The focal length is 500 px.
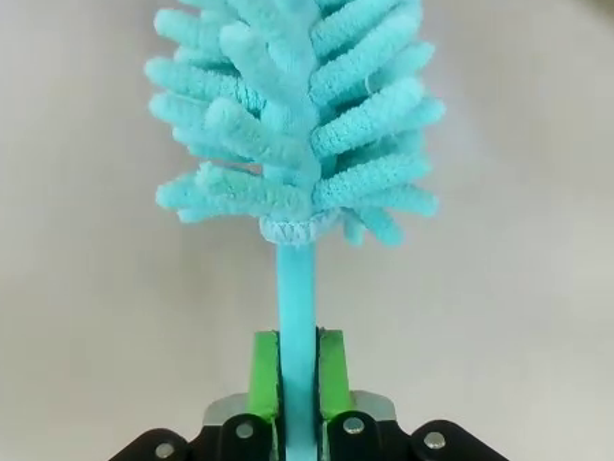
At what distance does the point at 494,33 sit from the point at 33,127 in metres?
0.227

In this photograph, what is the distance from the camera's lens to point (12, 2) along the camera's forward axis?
19.2 centimetres

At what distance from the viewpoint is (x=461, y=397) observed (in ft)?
0.918

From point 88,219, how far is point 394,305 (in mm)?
162

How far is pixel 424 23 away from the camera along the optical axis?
211mm

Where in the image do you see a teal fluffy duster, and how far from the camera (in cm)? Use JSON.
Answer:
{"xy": [296, 78], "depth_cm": 11.2}

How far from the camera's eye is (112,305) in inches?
9.67

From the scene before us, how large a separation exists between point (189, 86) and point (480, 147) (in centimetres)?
16.4

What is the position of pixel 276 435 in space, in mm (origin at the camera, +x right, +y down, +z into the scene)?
(-7, 51, 117)

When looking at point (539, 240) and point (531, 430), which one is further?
point (531, 430)

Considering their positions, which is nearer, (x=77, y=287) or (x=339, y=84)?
(x=339, y=84)

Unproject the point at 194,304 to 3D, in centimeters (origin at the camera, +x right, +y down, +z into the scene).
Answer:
(-5.7, 3.8, 24.8)

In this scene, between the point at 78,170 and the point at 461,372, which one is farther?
the point at 461,372

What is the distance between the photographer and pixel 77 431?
0.272m

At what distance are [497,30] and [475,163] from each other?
2.61 inches

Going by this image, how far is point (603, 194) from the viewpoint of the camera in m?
0.245

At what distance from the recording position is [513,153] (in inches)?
9.22

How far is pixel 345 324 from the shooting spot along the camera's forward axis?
25.7 cm
